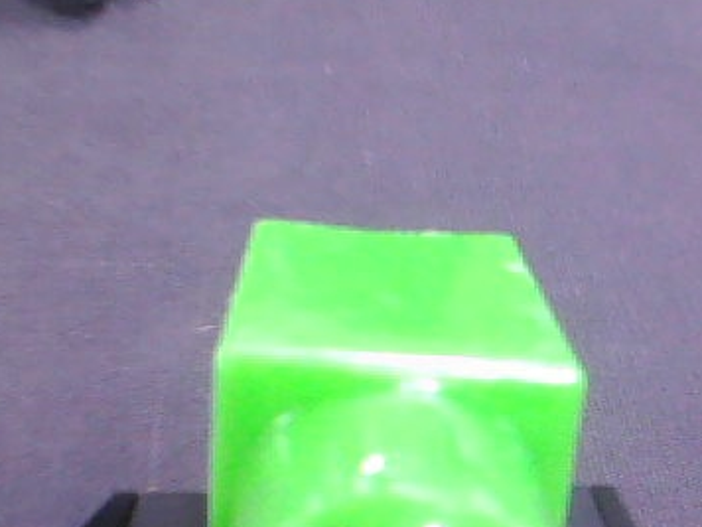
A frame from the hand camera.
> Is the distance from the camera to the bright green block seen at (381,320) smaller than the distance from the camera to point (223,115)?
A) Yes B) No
A)
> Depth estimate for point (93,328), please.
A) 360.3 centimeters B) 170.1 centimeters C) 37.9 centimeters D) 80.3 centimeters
C)
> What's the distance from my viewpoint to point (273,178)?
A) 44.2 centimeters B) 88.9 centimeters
A)
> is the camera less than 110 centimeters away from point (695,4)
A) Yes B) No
A)
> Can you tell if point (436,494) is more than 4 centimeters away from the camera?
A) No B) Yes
B)
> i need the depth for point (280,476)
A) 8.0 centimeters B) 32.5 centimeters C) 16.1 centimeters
A)
